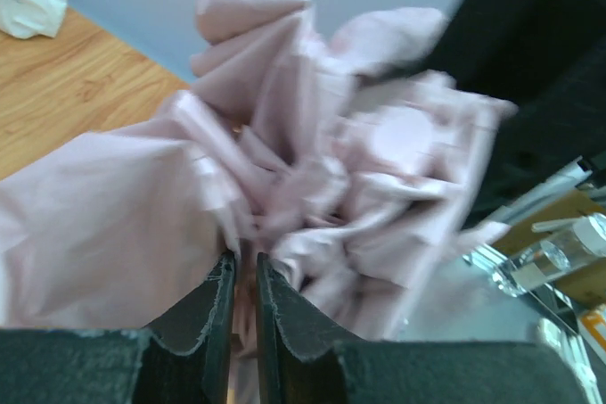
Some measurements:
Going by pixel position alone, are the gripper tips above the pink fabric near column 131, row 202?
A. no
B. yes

A

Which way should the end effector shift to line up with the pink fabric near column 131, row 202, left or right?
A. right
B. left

B

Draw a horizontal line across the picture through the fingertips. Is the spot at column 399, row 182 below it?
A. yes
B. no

B

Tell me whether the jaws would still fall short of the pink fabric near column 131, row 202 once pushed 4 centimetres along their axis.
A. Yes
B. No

B

